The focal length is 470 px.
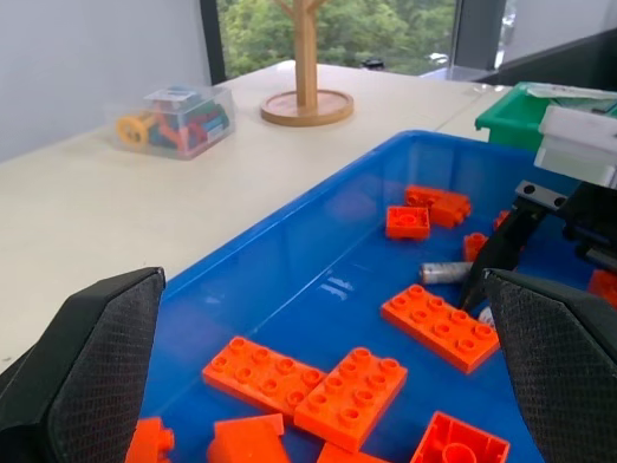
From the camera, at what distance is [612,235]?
23.3cm

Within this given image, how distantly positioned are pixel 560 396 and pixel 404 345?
187 mm

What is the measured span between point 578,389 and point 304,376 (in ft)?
0.554

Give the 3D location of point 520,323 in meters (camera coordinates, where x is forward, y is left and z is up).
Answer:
(0.089, -0.040, -0.017)

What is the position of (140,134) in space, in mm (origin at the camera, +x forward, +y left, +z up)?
(528, 194, 112)

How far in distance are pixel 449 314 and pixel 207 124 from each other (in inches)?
14.87

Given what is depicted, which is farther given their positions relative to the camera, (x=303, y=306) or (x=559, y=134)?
(x=303, y=306)

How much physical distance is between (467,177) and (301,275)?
0.524 ft

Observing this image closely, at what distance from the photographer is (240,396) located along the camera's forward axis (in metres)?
0.228

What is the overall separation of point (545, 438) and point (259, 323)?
8.25 inches

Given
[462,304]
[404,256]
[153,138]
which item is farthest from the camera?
[153,138]

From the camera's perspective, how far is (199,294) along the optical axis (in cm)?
23.0

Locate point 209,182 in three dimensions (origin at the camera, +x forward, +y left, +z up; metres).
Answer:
(0.471, 0.101, 0.050)

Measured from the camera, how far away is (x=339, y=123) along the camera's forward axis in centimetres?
60.9

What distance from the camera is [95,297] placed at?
0.074 m

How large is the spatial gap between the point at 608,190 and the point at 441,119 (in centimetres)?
38.7

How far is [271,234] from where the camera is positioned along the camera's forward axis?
0.867 feet

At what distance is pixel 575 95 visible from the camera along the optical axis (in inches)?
16.52

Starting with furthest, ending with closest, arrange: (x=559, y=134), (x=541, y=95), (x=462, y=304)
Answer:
(x=541, y=95), (x=462, y=304), (x=559, y=134)

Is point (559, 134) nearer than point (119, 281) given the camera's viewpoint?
No

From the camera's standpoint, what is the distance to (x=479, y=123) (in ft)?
1.190

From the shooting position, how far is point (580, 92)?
0.421 meters

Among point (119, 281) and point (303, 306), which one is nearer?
point (119, 281)
